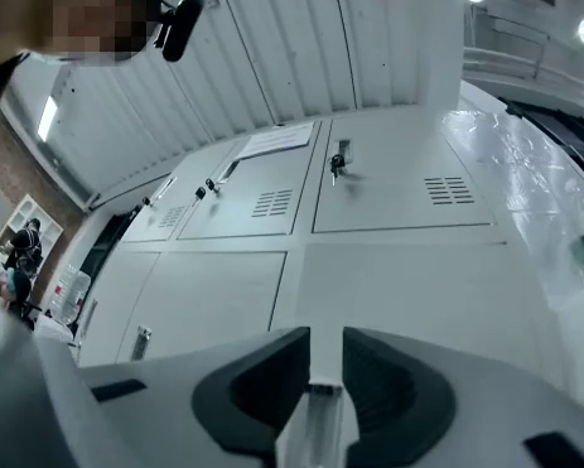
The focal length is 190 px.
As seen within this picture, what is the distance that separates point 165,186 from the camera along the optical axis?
613mm

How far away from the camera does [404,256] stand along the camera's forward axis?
198mm

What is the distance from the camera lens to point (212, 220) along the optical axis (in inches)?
14.83

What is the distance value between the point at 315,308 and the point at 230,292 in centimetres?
12.4

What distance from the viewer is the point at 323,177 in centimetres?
34.2

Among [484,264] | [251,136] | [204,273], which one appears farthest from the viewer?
[251,136]

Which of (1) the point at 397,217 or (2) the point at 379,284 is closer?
(2) the point at 379,284

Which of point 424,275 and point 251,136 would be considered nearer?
point 424,275

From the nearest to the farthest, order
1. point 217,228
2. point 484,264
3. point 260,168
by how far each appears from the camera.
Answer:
1. point 484,264
2. point 217,228
3. point 260,168

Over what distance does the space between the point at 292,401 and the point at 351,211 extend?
241 millimetres

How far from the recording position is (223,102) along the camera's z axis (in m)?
1.51

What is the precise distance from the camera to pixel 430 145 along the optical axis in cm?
30.3

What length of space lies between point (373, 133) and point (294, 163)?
0.21m

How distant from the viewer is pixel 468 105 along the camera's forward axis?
1.22m

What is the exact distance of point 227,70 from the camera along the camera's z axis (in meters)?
1.26

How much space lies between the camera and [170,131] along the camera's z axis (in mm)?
1823

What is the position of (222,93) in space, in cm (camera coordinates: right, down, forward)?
(-65.6, -123.2, 144.6)

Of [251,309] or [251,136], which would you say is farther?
[251,136]

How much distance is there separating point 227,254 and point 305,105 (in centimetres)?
160.4

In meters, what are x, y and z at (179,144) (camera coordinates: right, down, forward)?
(-1.316, -1.009, 1.953)

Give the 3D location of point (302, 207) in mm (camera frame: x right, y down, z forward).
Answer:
(16, -44, 309)

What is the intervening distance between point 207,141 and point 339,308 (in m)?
2.22

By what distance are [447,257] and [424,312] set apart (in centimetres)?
7.3
